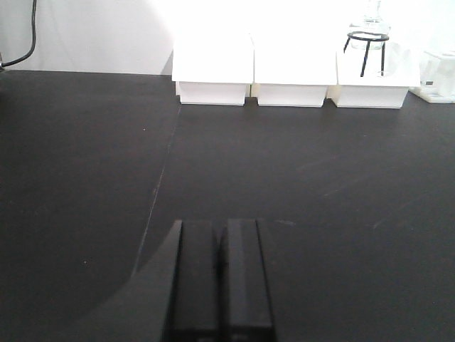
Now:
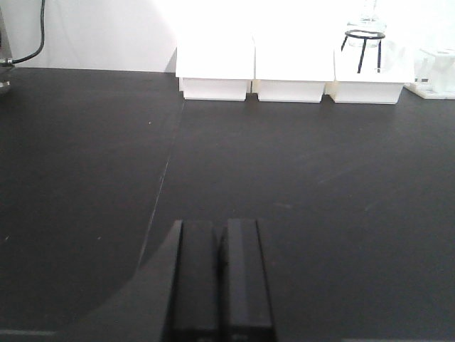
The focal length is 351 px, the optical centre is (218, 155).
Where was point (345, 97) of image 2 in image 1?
[348, 101]
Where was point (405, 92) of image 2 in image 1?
[410, 96]
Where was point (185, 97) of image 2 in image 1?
[182, 101]
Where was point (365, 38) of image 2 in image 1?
[368, 40]
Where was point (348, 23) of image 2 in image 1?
[351, 25]
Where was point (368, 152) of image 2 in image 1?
[374, 160]
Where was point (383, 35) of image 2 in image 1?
[387, 37]
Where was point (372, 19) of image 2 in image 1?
[375, 20]
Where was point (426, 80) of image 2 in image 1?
[431, 83]
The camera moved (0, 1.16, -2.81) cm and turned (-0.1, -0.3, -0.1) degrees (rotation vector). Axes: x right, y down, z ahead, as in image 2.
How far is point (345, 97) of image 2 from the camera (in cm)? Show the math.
In image 1: (348, 101)
Lens distortion: small
Without the rotation = (348, 101) rotated by (0.1, 0.3, 0.1) degrees = (350, 100)
Shift in x = 350 - 345 = 5 px, too small to triangulate
Depth: about 72.5 cm
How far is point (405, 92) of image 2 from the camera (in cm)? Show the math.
In image 1: (410, 96)
Lens distortion: small
Without the rotation = (410, 96) rotated by (0.1, 0.3, 0.1) degrees = (413, 96)
Shift in x = 413 - 405 = 8 px, too small to triangulate
Depth: about 80.0 cm
